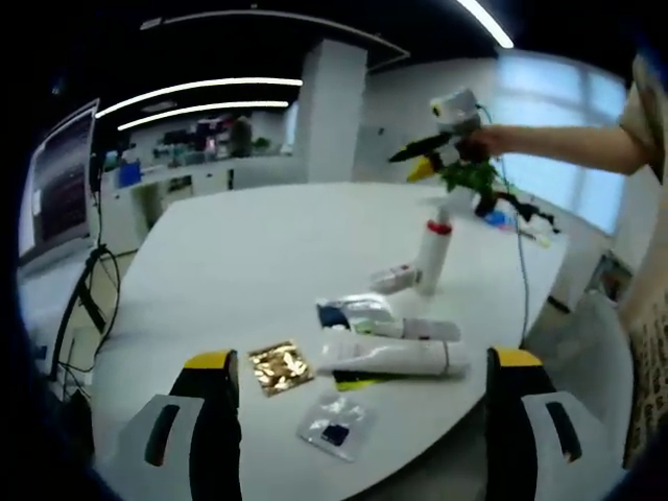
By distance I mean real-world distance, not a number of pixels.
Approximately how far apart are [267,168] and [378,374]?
4.101 feet

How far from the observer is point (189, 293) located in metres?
0.305

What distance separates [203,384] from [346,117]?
311.8 centimetres

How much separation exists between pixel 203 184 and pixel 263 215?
1.709m

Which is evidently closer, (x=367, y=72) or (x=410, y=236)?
(x=410, y=236)

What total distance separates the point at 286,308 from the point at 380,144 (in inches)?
130.04

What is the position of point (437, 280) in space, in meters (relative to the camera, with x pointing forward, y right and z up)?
(0.381, 0.149, -0.042)

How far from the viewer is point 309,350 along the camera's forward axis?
26.0cm

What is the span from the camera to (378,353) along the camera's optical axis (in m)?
0.240

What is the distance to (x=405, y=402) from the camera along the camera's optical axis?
0.204 meters

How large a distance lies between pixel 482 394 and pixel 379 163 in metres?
3.381

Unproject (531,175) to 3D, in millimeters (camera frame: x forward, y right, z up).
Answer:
(1573, 1754, 809)

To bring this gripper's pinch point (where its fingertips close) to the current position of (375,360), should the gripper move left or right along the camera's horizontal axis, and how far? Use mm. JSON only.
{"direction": "right", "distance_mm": 25}

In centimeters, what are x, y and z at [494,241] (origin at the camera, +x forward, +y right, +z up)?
(69.8, 50.8, 5.7)

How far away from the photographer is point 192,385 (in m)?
0.059

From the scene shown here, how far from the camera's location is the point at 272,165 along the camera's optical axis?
115.9cm

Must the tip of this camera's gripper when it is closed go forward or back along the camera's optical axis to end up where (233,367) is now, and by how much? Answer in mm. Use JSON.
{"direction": "back", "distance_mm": 39}

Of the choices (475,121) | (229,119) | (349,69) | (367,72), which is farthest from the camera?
(229,119)

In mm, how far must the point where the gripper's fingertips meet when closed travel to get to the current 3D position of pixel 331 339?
150

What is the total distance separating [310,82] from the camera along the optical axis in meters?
2.155

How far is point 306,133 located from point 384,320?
283.0cm

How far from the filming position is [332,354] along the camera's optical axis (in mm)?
244

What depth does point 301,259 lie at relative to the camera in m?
0.452

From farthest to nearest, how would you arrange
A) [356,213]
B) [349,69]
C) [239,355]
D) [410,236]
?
1. [349,69]
2. [356,213]
3. [410,236]
4. [239,355]

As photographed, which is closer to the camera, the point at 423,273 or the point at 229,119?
the point at 423,273

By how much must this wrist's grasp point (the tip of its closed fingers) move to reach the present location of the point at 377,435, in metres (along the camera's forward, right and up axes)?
(0.043, 0.024, -0.128)

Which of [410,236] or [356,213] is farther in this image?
[356,213]
